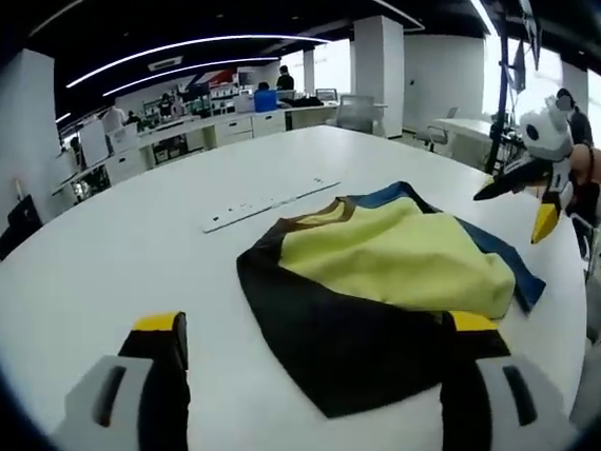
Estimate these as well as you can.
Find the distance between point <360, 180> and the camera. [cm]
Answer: It's about 46 cm away.
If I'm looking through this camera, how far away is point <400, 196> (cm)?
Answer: About 35 cm.
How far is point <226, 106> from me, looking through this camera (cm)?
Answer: It's about 459 cm away.
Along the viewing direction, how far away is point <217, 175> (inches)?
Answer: Roughly 22 in from the viewpoint.
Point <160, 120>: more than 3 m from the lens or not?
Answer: yep
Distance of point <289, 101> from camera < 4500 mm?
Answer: yep
